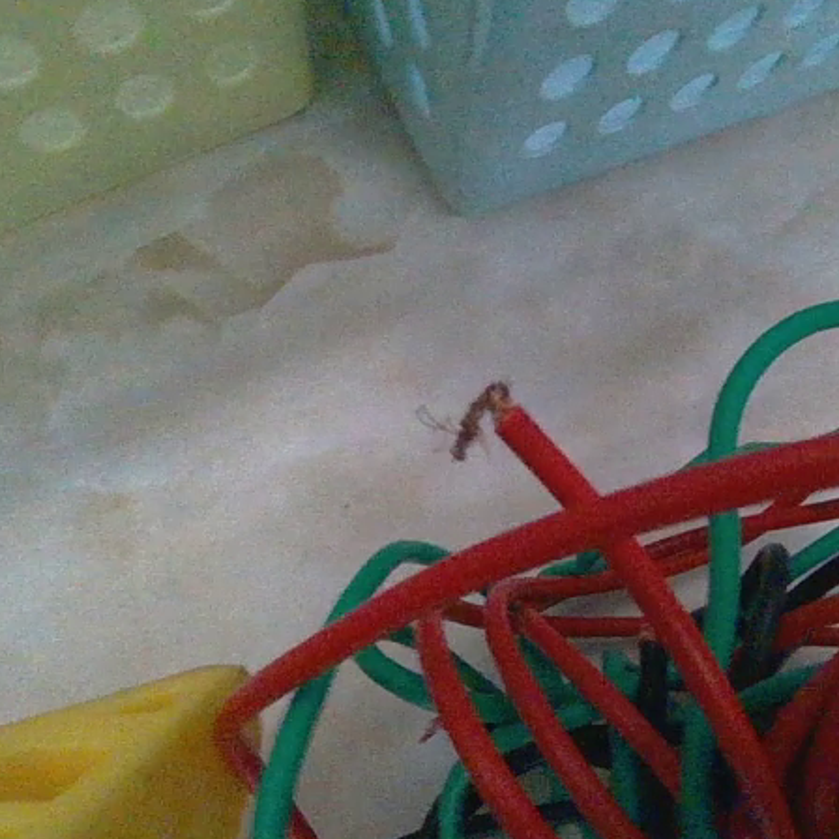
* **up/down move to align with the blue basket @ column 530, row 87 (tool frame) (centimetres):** up: 7.1
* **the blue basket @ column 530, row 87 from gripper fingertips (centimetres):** 8.6
